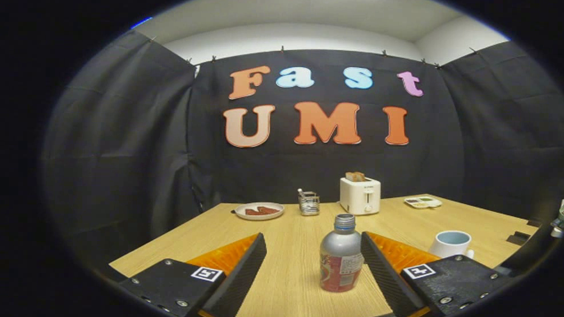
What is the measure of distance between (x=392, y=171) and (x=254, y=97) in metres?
0.847

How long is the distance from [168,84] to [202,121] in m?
0.345

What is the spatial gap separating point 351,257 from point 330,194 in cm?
68.5

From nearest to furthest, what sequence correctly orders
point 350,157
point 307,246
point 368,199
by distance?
point 307,246, point 368,199, point 350,157

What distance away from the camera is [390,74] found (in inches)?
34.02

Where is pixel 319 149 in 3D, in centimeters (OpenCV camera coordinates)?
(17.8, -4.9, 89.0)

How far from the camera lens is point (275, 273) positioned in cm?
30.4

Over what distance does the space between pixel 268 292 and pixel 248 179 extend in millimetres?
718

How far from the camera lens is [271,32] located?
119.5cm

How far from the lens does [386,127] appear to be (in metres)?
0.851

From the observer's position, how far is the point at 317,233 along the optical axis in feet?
1.634

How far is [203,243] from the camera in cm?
45.7

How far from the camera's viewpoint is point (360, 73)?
34.84 inches

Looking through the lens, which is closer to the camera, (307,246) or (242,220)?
(307,246)

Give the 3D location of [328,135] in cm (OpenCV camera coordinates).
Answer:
(22.6, -13.0, 88.7)

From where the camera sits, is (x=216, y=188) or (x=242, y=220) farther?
(x=216, y=188)

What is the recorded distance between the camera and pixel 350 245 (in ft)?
0.684

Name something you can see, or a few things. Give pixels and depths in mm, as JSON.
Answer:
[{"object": "white wall", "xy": [290, 37], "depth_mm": 1166}]
